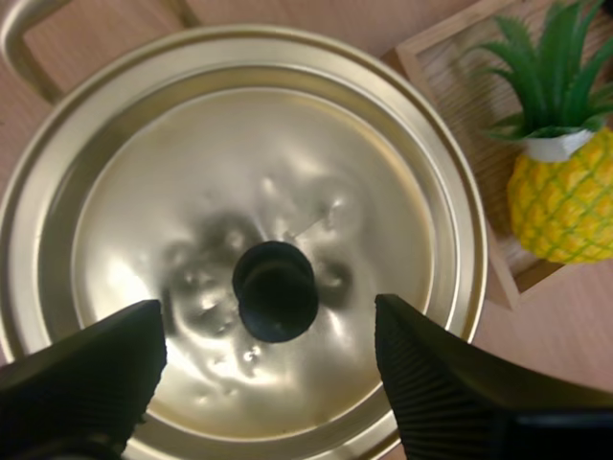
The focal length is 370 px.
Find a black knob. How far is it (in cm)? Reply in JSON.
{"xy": [275, 292], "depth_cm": 10.5}
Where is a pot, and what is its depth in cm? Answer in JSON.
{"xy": [383, 211], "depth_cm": 14.0}
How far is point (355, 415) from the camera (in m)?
0.150
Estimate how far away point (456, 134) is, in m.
0.209
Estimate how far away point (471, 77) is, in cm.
20.5
